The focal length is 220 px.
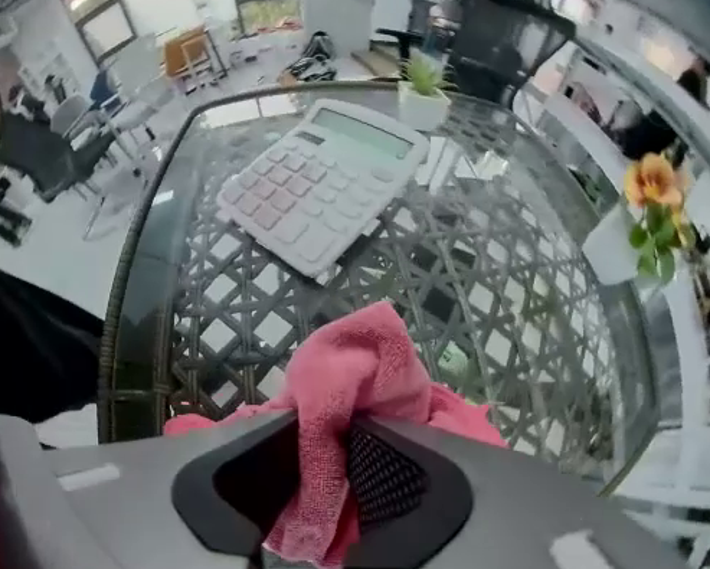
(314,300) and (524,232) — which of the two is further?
(524,232)

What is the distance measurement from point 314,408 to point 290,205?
5.38 inches

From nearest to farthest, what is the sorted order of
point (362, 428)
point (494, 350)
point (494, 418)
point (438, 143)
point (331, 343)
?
point (362, 428) < point (331, 343) < point (494, 418) < point (494, 350) < point (438, 143)

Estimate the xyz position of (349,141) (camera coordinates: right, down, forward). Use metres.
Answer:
(-0.003, -0.124, 0.173)

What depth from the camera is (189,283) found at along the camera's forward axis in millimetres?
145

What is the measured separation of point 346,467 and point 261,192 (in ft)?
0.608

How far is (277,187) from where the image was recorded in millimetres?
158

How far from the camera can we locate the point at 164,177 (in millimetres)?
190

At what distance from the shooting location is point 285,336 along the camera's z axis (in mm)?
139

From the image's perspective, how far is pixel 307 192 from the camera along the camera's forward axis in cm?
15.7

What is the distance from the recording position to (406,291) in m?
0.165

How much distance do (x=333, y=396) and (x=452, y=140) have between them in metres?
0.350

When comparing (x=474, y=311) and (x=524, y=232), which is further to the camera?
(x=524, y=232)

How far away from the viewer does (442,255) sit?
18.4 cm

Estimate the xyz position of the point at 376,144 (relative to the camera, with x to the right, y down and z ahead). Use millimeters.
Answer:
(20, -119, 171)

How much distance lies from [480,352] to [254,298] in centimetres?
17.4

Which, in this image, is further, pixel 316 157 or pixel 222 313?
pixel 316 157

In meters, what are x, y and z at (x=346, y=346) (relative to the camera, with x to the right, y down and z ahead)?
(-0.003, 0.027, 0.091)

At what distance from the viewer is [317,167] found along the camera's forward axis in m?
0.165

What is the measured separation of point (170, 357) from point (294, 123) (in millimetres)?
309

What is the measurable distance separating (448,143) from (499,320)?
24.5 cm

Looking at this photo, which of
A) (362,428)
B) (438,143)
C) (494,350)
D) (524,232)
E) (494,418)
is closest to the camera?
(362,428)

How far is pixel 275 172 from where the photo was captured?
16.3 centimetres
